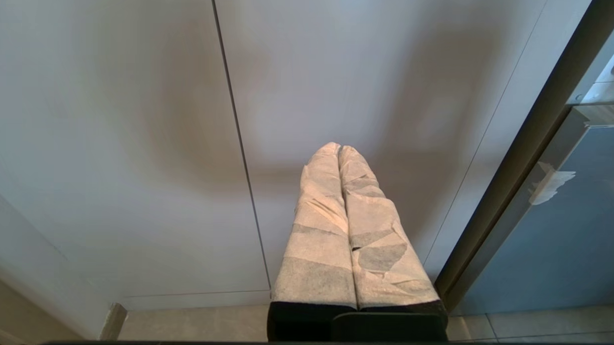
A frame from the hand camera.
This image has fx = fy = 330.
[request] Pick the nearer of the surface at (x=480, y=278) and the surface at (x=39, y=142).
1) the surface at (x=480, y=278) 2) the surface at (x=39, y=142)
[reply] 2)
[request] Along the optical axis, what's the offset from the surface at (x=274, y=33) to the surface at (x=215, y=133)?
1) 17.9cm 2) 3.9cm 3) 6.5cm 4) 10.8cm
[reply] 4)
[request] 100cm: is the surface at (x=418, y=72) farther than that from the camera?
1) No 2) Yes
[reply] 1)
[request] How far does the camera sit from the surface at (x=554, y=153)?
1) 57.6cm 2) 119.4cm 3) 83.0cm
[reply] 1)
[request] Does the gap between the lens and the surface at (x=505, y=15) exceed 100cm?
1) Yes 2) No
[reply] 2)
